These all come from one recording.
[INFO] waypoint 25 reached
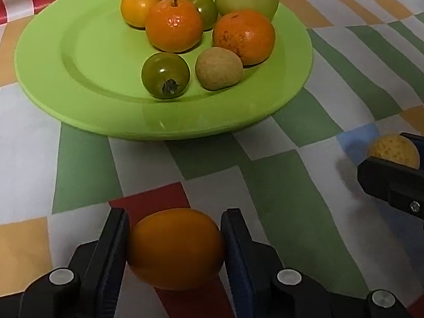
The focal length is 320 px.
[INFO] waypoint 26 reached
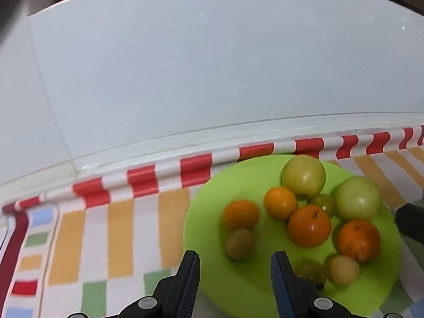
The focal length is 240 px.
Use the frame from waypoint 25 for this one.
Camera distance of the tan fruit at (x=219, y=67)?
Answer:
about 0.184 meters
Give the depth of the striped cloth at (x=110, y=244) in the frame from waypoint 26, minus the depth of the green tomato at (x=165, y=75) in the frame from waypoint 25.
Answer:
0.058 meters
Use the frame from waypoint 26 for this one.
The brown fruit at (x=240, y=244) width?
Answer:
about 0.027 meters
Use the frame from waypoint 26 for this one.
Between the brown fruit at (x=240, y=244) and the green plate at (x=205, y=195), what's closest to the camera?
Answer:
the brown fruit
